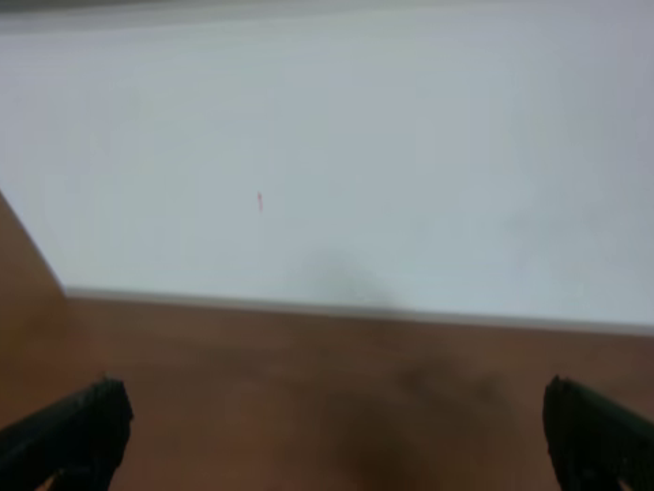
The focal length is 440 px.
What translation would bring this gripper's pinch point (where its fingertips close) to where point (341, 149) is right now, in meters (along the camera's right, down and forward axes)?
(0.014, -0.131, 0.351)

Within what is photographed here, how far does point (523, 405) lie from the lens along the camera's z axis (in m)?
0.46

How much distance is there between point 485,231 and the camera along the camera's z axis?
0.47m

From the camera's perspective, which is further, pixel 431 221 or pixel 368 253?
pixel 368 253

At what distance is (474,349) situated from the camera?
0.52 meters

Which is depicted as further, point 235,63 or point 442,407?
point 442,407

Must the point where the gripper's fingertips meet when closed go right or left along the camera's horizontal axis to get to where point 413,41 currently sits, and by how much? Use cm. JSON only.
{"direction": "right", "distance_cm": 7.4}

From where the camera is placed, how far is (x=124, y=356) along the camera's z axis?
560 mm

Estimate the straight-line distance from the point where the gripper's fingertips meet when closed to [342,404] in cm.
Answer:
41.0

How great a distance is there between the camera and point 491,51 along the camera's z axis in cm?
36.9

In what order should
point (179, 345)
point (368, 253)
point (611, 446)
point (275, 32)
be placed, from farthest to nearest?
point (179, 345)
point (368, 253)
point (275, 32)
point (611, 446)

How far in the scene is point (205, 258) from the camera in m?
0.57

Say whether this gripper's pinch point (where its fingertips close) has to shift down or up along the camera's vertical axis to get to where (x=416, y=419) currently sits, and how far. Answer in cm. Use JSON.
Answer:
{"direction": "down", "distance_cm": 14.8}

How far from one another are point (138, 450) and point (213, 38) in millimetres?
417

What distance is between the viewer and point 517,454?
16.56 inches

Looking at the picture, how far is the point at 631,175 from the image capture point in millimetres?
401

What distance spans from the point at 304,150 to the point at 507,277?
0.881 ft

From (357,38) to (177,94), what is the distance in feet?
0.62

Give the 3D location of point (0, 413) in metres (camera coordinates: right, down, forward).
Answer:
(-0.377, 0.194, 0.509)

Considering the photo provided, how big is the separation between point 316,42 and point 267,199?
0.580ft

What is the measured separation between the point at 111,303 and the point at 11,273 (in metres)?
0.13

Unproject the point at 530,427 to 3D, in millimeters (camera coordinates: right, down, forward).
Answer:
(205, 183, 440)

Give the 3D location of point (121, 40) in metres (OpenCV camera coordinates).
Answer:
(-0.195, -0.196, 0.421)

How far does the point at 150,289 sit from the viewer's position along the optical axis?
63.5 cm

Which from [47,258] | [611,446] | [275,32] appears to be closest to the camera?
[611,446]

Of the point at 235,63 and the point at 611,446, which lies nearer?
the point at 611,446

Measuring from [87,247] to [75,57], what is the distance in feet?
0.85
